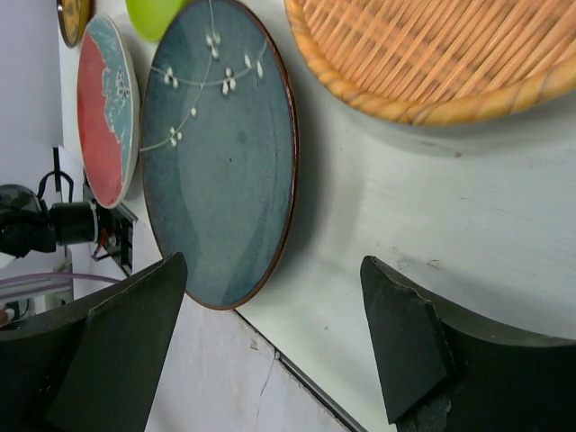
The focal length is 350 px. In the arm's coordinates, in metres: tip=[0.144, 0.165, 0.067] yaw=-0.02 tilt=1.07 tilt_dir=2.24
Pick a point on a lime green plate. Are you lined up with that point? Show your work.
Lime green plate: at (150, 15)
Spot straight below the gripper: (357, 243)
Gap right in the image ~ -0.224 m
Gap up in the image ~ 0.176 m
Image right, in the arm's axes = (cos(yaw), sin(yaw)) = (cos(-0.02), sin(-0.02)) = (1.000, -0.020)
Image up, in the arm's axes = (-sin(yaw), cos(yaw)) = (0.020, 1.000)
Move = gap right * image right + gap up * image up = -0.224 * (1.000, -0.020) + 0.176 * (0.020, 1.000) = (-0.220, 0.180) m
Goal = tip + move = (0.144, 0.165) + (-0.220, 0.180) = (-0.076, 0.345) m
Distance to move = sqrt((-0.220)**2 + 0.180**2) = 0.284 m
Lined up (within 0.02 m)? 0.284 >= 0.02, so no
